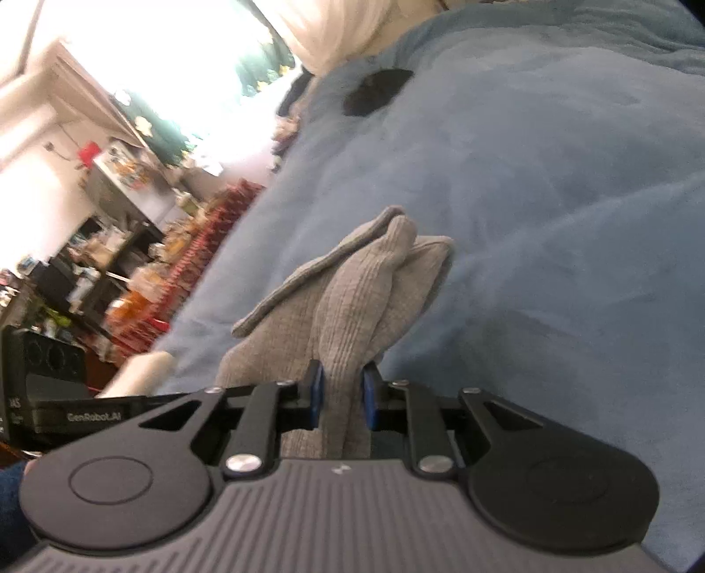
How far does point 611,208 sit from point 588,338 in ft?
0.356

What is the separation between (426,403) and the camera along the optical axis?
0.086 meters

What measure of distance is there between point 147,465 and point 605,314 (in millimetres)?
213

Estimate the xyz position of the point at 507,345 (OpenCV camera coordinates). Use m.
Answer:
(0.102, 0.035, 0.190)

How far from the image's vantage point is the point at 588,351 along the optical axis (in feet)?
0.472

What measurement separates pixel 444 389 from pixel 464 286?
0.088 m

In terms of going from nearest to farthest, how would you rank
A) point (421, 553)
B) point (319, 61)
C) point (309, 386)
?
1. point (421, 553)
2. point (309, 386)
3. point (319, 61)

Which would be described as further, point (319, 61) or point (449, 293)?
point (319, 61)

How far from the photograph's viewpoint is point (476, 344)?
0.684 feet

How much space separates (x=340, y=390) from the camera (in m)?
0.128

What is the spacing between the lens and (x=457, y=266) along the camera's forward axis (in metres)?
0.268

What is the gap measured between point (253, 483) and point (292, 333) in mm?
113

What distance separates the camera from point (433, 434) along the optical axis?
0.220 ft

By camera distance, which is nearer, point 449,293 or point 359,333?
point 359,333

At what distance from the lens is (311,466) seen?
0.056 metres

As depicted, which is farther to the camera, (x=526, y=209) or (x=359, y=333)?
(x=526, y=209)

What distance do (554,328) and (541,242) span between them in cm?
7.8

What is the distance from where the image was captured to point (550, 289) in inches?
7.41

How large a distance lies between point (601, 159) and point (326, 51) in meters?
1.551

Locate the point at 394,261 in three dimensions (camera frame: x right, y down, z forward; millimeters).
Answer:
(21, -13, 147)

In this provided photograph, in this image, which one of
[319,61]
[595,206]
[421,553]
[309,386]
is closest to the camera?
[421,553]

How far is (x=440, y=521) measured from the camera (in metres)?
0.040

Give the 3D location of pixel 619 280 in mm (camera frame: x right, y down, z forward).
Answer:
(166, -7, 148)
